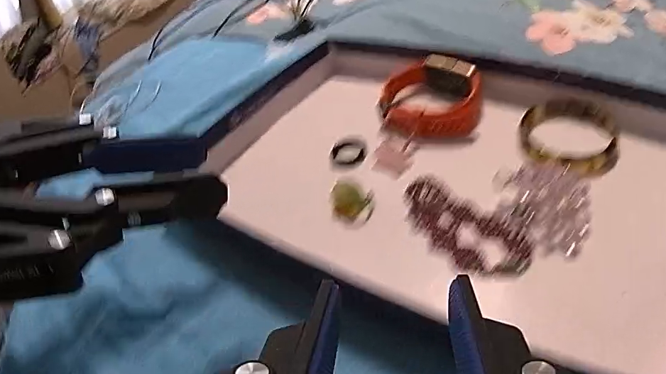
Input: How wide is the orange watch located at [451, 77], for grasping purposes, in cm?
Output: approximately 7 cm
